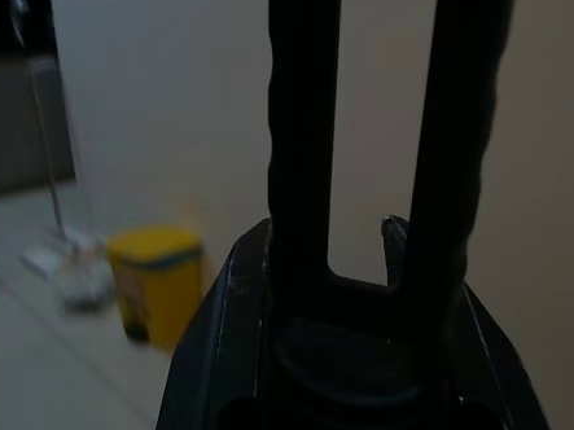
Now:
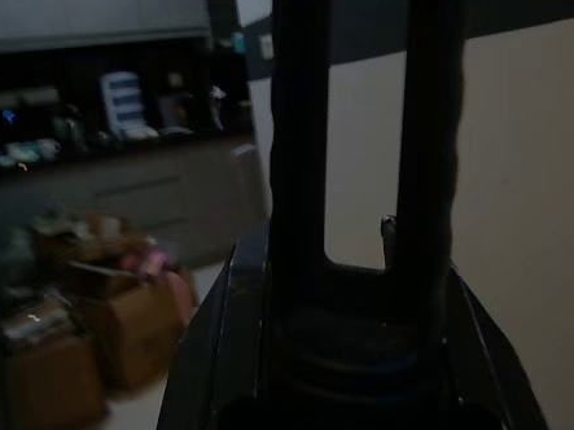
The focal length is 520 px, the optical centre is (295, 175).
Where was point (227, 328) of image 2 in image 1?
on the gripper
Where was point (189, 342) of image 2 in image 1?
on the gripper
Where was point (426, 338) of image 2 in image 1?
on the gripper
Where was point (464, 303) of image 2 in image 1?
on the gripper
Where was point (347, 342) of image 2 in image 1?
on the gripper
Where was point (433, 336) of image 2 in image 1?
on the gripper
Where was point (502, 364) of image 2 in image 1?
on the gripper
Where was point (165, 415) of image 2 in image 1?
on the gripper
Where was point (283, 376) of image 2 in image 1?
on the gripper
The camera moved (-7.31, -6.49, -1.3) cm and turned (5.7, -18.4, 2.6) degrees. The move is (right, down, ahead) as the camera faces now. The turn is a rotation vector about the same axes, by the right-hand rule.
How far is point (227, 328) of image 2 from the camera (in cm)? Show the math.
In image 1: it moves with the camera, so can't triangulate
Estimated depth ~ 7.0 cm
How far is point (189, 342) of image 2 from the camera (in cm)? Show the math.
In image 1: it moves with the camera, so can't triangulate
Estimated depth ~ 7.0 cm
